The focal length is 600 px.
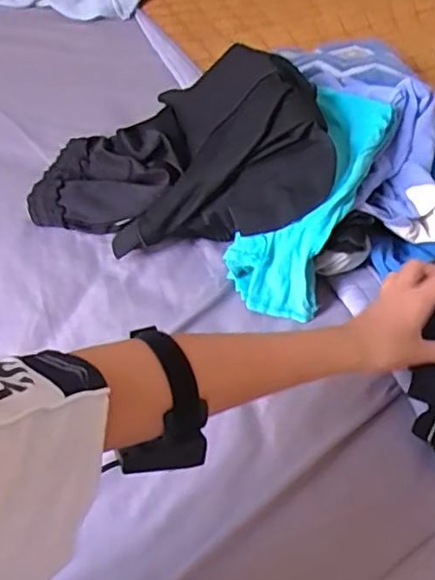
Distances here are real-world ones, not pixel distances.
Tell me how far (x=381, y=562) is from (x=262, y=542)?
11.3cm

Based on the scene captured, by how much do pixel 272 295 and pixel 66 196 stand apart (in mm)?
283

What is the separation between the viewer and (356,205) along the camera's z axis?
700 mm

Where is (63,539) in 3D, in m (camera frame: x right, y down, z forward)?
(-0.087, 0.142, 0.342)

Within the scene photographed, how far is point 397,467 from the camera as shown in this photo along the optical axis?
598 mm

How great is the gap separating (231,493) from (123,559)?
117 millimetres

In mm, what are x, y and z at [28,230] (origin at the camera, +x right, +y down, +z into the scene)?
(-249, -79, 817)

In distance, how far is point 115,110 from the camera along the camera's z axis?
3.306 ft

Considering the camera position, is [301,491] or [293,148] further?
[293,148]

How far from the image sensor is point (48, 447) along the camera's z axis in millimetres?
330

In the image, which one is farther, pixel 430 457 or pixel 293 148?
pixel 293 148

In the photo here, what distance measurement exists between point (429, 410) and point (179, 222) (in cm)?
36.0

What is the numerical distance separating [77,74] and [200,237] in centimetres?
44.7

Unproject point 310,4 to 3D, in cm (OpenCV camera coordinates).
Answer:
(18.2, -55.5, 118.7)

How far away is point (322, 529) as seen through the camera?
1.827 ft

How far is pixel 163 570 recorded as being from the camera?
21.10 inches

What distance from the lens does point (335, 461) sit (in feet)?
1.984

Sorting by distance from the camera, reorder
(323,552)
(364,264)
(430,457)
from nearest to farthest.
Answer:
(323,552) < (430,457) < (364,264)

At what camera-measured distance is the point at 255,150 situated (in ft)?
2.262

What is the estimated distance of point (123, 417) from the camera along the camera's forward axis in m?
0.414

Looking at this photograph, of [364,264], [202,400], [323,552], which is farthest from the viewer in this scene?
[364,264]

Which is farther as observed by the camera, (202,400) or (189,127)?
(189,127)

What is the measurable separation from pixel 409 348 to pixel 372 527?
18.0 centimetres
